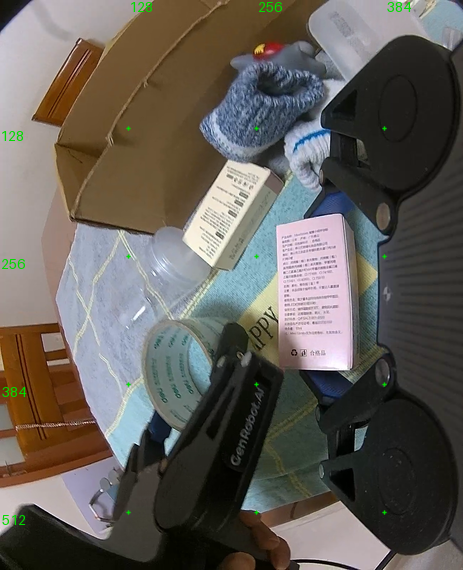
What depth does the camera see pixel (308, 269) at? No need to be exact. 12cm
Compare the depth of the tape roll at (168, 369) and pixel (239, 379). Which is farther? The tape roll at (168, 369)
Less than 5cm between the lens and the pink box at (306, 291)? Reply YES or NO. NO
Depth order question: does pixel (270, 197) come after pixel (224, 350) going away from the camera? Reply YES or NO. YES
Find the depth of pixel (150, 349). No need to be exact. 19cm
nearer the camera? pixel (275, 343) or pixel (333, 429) Pixel (333, 429)
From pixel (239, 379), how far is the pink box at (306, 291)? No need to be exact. 5cm
